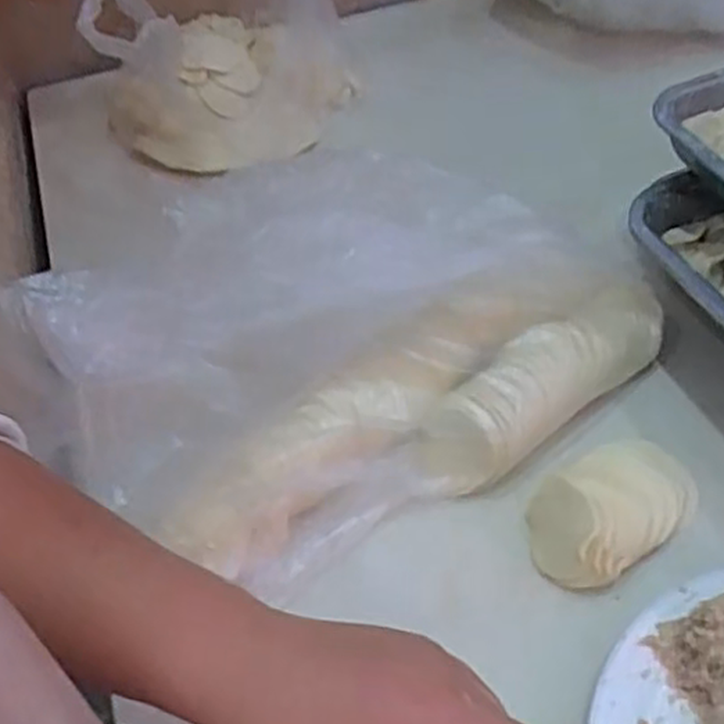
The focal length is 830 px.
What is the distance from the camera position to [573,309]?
56.4 centimetres

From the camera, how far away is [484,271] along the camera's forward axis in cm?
53.5

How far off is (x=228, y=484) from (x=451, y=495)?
0.461 ft

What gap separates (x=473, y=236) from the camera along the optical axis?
0.52 m

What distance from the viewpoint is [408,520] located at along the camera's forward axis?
52.3 cm

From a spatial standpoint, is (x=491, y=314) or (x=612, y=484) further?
(x=491, y=314)

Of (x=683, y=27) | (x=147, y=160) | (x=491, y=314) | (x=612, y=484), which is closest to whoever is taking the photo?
(x=612, y=484)

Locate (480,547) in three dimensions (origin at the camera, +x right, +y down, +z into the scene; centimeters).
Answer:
(7.3, 11.4, 50.5)

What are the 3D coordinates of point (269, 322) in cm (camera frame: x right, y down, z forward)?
(-5.4, -2.3, 50.3)

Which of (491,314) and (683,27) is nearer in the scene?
(491,314)

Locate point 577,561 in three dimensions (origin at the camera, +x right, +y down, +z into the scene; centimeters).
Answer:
(12.6, 11.6, 47.5)

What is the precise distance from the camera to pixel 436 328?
53.1 cm

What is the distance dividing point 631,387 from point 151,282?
0.33 meters

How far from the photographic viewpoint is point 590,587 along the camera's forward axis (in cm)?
47.5

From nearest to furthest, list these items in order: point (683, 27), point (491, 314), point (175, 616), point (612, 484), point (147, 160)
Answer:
point (175, 616), point (612, 484), point (491, 314), point (147, 160), point (683, 27)

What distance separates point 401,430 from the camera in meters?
0.51

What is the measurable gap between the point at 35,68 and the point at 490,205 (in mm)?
603

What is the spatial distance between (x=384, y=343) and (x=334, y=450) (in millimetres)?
77

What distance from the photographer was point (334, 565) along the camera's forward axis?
0.52 m

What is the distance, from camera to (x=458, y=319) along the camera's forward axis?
1.756 feet

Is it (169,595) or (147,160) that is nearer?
(169,595)

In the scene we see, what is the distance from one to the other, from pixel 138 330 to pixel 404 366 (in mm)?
163

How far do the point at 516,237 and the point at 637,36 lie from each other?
47.7cm
